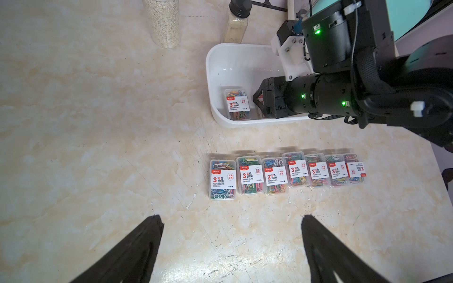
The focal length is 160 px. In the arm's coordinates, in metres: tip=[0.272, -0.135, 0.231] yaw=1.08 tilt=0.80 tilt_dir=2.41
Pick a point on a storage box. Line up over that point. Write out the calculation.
Storage box: pixel (232, 64)
Where the gripper would land: (200, 200)
Offset right in the picture ≈ 0.059 m
Offset up in the picture ≈ 0.279 m
Picture right, in the arm's axes = (cos(yaw), sin(yaw)) = (cos(1.08), sin(1.08)) = (0.471, 0.882)
Picture up, in the arm's axes = (-sin(yaw), cos(yaw)) = (-0.882, 0.471)
Move = offset right × picture right + offset up × picture up = 0.059 × (0.471, 0.882) + 0.279 × (-0.882, 0.471) = (-0.218, 0.183) m
New position = tip + move = (0.272, -0.135) + (-0.218, 0.183) = (0.054, 0.048) m
Length of the move = √((-0.218)² + 0.183²) = 0.285 m
Lined up before the move (within 0.02 m)? 0.285 ≥ 0.02, so no
